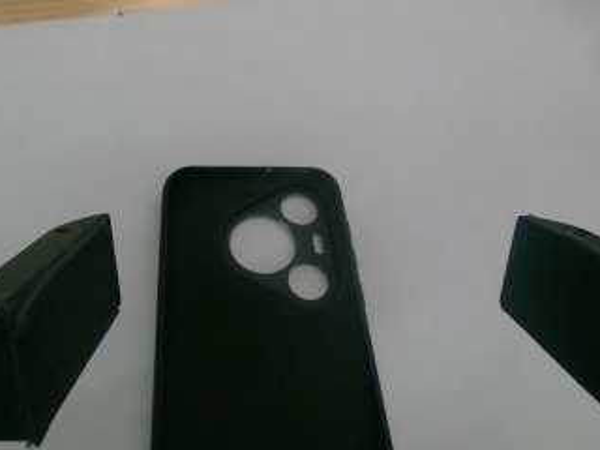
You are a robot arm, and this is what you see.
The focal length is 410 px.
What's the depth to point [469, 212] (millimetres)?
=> 214
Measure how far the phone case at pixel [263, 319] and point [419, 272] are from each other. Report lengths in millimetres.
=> 76
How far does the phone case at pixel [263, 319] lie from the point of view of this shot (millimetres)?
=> 161
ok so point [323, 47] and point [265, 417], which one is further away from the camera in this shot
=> point [323, 47]
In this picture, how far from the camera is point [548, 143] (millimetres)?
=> 255
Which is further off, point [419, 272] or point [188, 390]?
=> point [419, 272]
